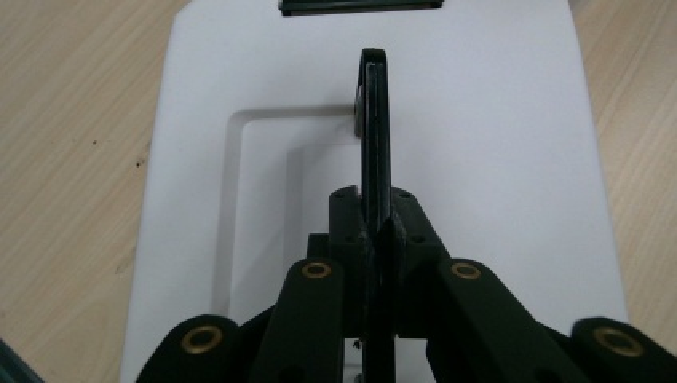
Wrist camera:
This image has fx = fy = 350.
Question: Find the real distance, not the image one, between point (136, 16) and point (414, 187).
[A] 11.3 cm
[B] 23.0 cm
Answer: [B]

Question: Determine whether point (650, 203) is located at a distance greater than 8 cm from the camera.
[A] No
[B] Yes
Answer: [B]

Question: what is distance between point (650, 203) and point (96, 78)
[A] 17.9 cm
[B] 33.3 cm
[C] 62.1 cm
Answer: [B]

Question: How much more remote from the camera is point (64, 221) than point (414, 187)?
[A] 12.1 cm
[B] 8.7 cm
[C] 17.0 cm
Answer: [B]

